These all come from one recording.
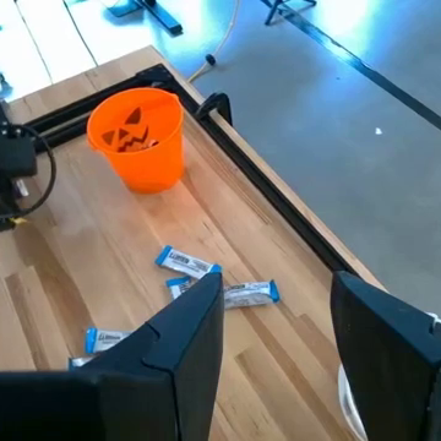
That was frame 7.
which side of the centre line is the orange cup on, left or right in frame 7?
Left
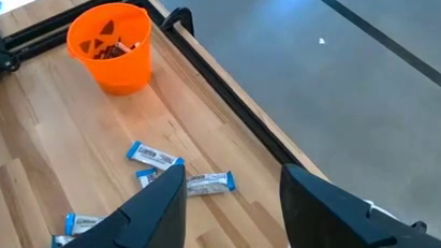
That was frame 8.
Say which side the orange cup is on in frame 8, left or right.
Left
